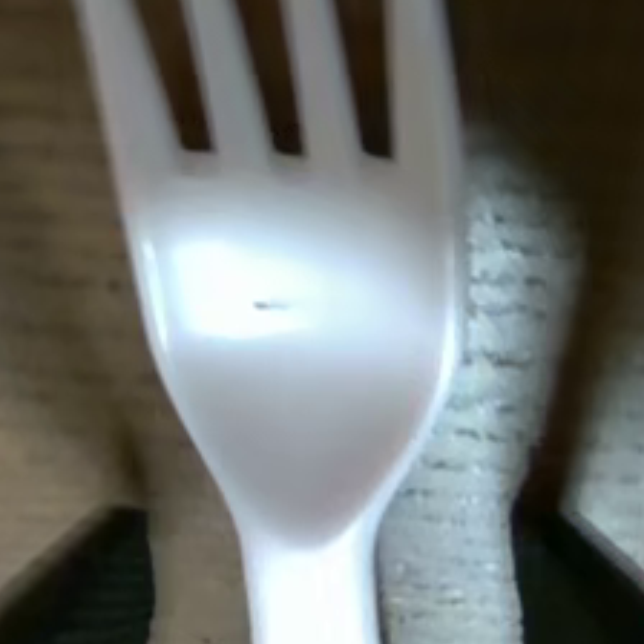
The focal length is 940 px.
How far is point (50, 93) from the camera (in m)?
0.066
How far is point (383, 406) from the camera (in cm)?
7.6
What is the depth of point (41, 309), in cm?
7.9
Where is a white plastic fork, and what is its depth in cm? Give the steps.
Pixel: (294, 248)
Edge pixels: (145, 320), (462, 267)
Span in the image = sqrt((462 - 145)^2 + (320 - 267)^2) = 321 px
Actual span ≈ 2.5 cm
Distance = focal length * actual span / span in the image = 940 * 2.5 / 321 = 7.3 cm
